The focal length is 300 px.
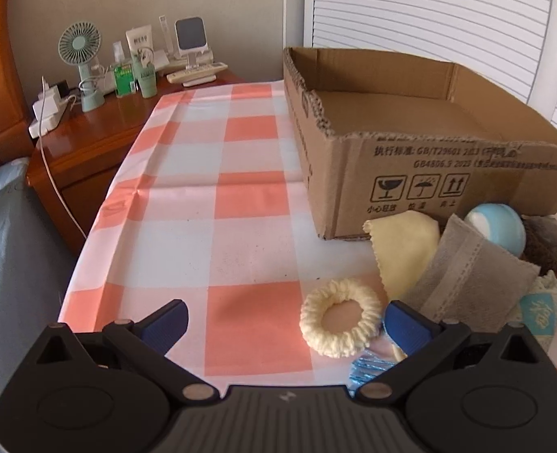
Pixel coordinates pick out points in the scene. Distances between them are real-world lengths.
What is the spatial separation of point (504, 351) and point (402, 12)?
2.388ft

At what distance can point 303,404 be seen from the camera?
55 millimetres

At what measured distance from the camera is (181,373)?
66 mm

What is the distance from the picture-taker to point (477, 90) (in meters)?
0.303

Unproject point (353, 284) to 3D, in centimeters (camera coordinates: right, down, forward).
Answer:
(4.1, 3.2, 15.9)

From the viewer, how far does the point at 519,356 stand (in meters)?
0.064

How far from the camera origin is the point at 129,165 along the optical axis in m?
0.274

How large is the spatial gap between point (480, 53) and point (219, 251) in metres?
0.587

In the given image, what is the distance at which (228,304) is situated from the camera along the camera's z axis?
0.551ft

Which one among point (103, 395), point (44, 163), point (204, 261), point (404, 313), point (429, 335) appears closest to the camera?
point (103, 395)

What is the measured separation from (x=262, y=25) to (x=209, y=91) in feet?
2.006

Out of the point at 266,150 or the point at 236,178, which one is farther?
the point at 266,150

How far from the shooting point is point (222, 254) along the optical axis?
7.59 inches

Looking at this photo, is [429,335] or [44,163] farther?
[44,163]

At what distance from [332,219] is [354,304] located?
0.172 ft

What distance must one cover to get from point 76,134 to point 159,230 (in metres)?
0.439

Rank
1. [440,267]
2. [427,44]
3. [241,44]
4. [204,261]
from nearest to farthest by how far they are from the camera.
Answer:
[440,267] < [204,261] < [427,44] < [241,44]

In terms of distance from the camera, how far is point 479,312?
12.3 cm

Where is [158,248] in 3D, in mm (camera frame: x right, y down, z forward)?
(-82, 15, 195)

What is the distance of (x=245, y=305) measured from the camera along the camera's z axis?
16.7cm

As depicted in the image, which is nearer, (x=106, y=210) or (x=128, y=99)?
(x=106, y=210)

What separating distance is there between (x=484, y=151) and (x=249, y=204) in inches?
6.64

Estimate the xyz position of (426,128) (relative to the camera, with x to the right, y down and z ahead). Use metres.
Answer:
(0.162, -0.108, 0.291)
